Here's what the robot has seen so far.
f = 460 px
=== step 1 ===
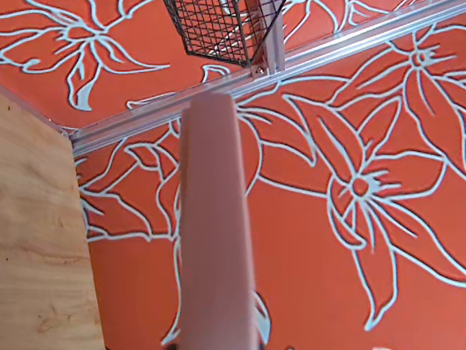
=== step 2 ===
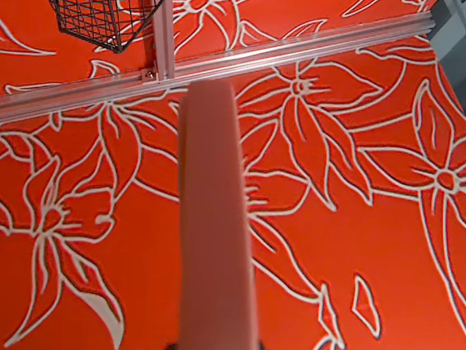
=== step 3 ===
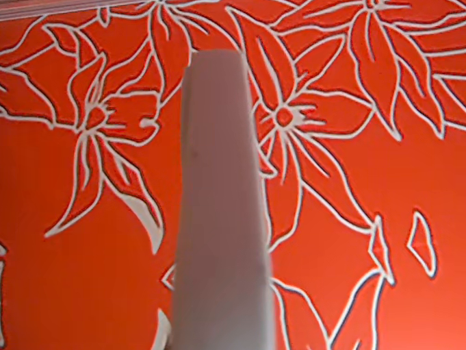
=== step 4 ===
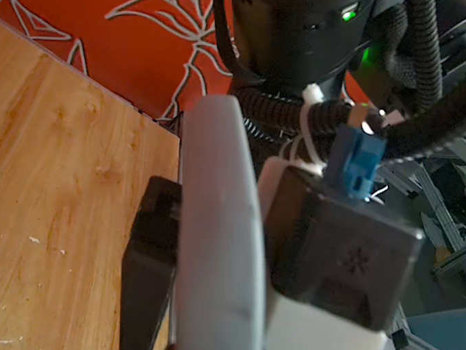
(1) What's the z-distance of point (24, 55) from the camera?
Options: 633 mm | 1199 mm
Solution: 633 mm
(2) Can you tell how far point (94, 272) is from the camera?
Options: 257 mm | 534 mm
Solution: 534 mm
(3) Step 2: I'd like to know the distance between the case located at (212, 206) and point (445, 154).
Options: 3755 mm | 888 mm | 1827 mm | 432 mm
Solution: 888 mm
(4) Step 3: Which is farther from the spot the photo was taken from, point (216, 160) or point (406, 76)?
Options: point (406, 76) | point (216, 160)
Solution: point (406, 76)
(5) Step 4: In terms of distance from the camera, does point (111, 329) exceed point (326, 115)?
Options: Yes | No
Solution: Yes
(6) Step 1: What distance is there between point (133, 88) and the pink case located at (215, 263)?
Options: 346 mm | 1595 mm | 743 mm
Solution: 743 mm
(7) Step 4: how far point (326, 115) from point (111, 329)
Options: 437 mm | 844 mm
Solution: 437 mm
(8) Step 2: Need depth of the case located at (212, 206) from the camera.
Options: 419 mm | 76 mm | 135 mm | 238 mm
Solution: 76 mm
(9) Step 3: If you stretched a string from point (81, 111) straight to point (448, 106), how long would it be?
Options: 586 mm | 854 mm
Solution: 586 mm
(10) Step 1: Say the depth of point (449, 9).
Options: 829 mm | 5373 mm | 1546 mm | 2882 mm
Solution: 829 mm
